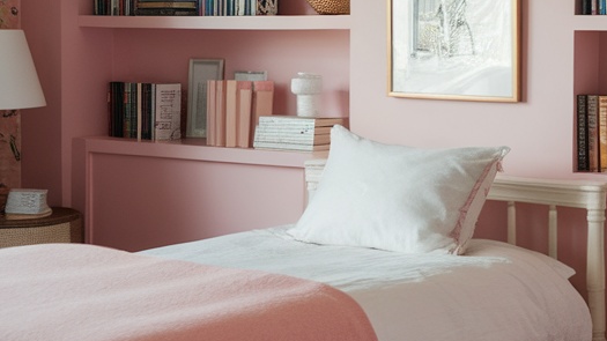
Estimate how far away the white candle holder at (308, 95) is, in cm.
404.3
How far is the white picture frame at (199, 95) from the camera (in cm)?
446.5
